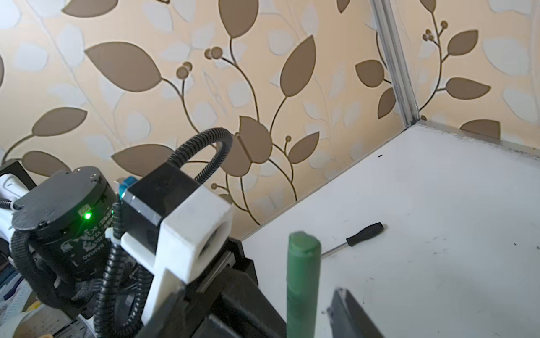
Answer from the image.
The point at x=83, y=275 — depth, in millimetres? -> 194
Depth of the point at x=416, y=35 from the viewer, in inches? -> 26.8
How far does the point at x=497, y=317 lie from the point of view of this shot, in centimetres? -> 38.8
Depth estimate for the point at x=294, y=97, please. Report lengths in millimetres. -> 737
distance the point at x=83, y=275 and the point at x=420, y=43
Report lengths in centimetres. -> 78.5
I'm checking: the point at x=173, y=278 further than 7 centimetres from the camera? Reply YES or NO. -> YES
